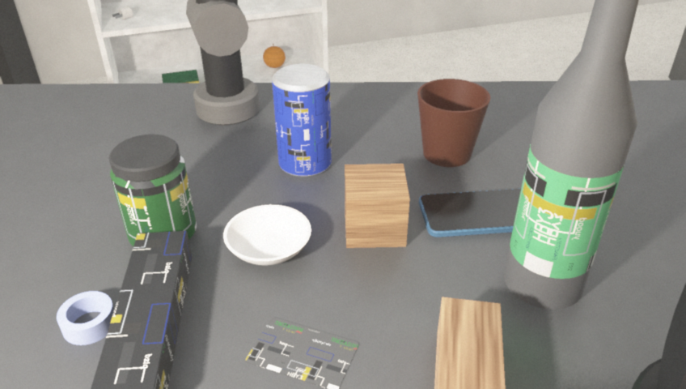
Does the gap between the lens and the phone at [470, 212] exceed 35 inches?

No.

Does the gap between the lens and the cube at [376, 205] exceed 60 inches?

No.

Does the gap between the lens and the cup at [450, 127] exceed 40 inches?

No.

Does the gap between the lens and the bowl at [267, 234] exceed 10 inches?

Yes.

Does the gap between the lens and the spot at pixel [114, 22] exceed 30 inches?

Yes.

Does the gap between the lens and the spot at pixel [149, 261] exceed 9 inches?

Yes.

